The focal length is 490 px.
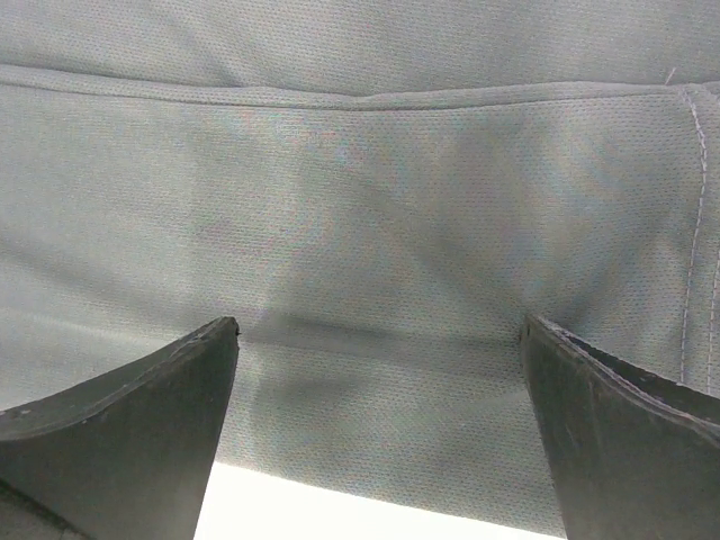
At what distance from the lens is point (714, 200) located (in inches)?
5.18

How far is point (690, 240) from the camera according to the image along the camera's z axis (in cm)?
13.4

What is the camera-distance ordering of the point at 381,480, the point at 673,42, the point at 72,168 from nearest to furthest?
the point at 673,42 → the point at 381,480 → the point at 72,168

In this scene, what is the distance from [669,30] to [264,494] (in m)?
0.197

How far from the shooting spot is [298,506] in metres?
0.172

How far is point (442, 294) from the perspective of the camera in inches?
5.95

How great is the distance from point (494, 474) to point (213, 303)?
0.110m

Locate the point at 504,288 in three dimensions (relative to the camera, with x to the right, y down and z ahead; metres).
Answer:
(0.044, 0.006, 0.147)

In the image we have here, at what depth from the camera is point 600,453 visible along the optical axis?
94mm

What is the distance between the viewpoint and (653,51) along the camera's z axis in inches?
5.36

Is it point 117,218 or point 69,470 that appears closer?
point 69,470

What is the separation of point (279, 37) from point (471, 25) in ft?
0.203

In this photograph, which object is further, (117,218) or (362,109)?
(117,218)

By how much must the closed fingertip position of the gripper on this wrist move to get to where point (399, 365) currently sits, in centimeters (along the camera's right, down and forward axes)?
(0.7, 1.3, 0.9)

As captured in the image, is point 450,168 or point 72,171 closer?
point 450,168

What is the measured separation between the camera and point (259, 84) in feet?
0.535

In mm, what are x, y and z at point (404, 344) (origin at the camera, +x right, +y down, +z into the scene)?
(15, 24, 157)

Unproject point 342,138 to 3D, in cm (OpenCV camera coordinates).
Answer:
(-0.5, -4.2, 15.7)

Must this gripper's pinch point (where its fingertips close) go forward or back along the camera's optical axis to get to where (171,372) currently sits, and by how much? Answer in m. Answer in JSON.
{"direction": "back", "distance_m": 0.045}

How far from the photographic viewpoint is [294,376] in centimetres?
16.7

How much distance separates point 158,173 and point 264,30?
6.1 cm

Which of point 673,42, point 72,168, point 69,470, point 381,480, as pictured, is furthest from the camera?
point 72,168

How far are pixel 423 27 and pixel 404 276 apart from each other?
0.078 m

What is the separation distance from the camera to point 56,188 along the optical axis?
0.184 meters

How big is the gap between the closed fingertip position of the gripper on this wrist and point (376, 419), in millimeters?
33

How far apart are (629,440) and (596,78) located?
10.6cm

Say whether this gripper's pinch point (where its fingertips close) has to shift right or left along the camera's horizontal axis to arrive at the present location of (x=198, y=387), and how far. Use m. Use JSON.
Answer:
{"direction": "left", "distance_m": 0.045}
